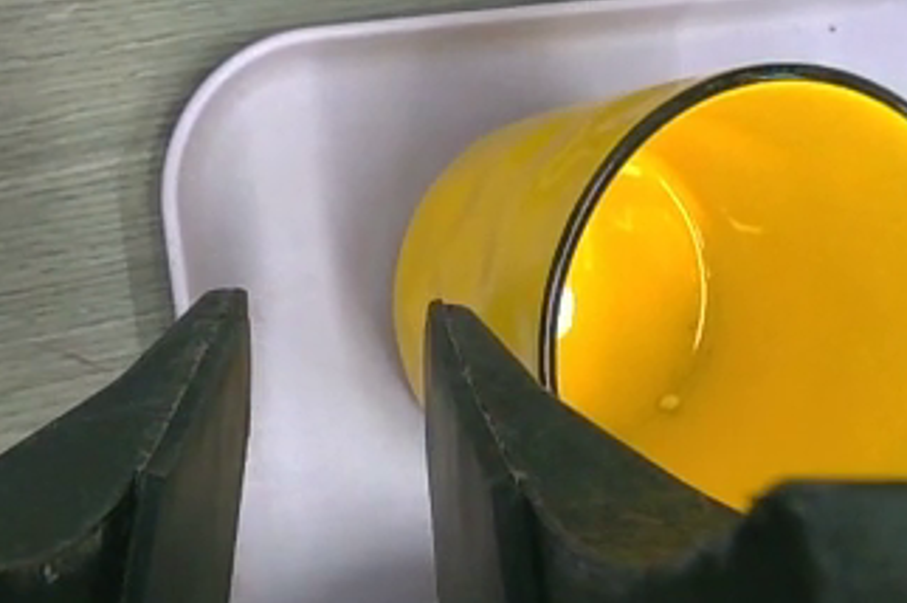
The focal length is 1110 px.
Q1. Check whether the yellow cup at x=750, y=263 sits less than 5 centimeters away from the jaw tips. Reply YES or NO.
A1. NO.

